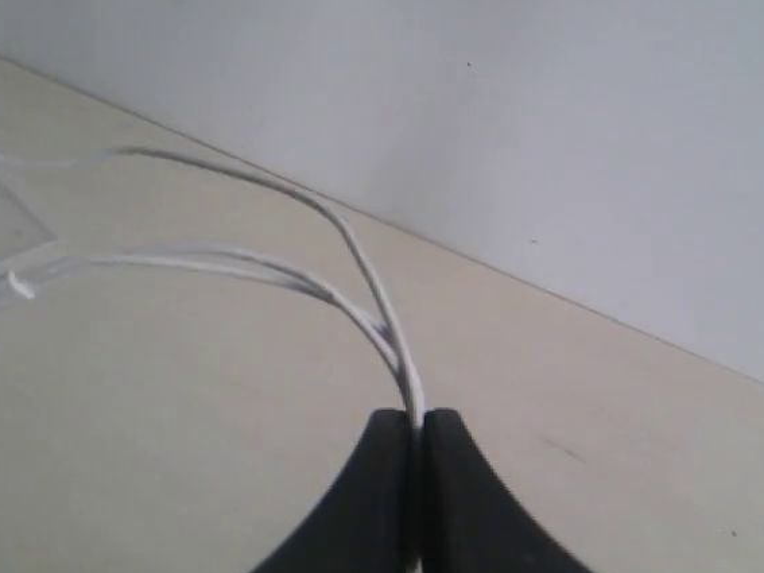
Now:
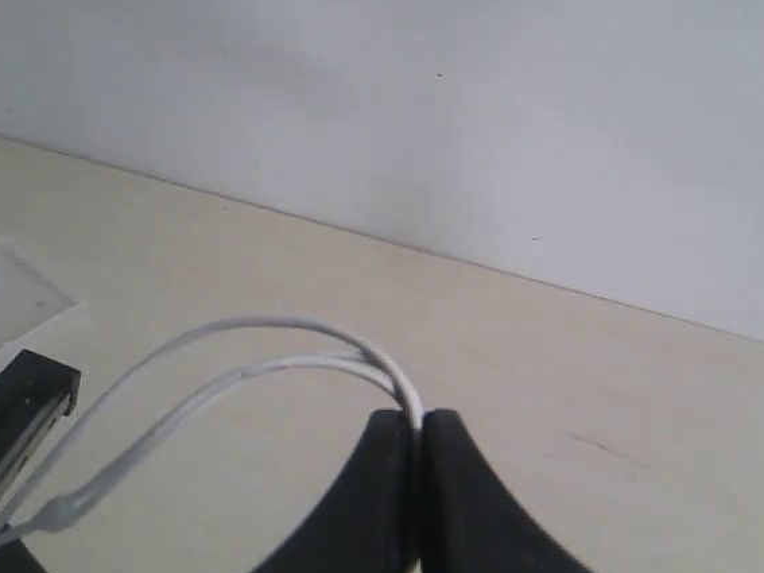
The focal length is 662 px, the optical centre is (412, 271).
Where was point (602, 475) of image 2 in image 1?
[576, 490]
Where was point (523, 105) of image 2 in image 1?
[551, 104]
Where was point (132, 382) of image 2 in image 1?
[106, 329]
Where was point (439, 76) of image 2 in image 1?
[471, 60]
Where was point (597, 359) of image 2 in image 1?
[583, 372]
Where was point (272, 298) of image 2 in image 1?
[262, 263]
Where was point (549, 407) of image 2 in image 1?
[530, 414]
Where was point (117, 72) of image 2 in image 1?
[132, 3]
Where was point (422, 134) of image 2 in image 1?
[442, 117]
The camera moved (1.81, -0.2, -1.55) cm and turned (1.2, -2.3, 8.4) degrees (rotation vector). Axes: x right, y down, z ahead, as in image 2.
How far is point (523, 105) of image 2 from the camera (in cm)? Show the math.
Same point in image 1: (551, 104)
Lens distortion: small
Corrected for the turn = (551, 104) rotated by (-1.2, 2.3, -8.4) degrees = (553, 97)
Shift in x = 553 - 523 = 30 px
Pixels from centre = 553 - 412 = 141 px
Depth = (focal length · move right - pixels from centre · move ahead) / shift = (662 · 1.81 - 141 · (-1.55)) / 30 = (1198.22 - (-218.55)) / 30 = 1416.77 / 30 = 47.2 cm
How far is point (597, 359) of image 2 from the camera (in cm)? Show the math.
Same point in image 1: (583, 372)
Lens distortion: small
Corrected for the turn = (583, 372) rotated by (-1.2, 2.3, -8.4) degrees = (626, 359)
Shift in x = 626 - 597 = 29 px
Pixels from centre = 626 - 412 = 214 px
Depth = (focal length · move right - pixels from centre · move ahead) / shift = (662 · 1.81 - 214 · (-1.55)) / 29 = (1198.22 - (-331.7)) / 29 = 1529.92 / 29 = 52.8 cm
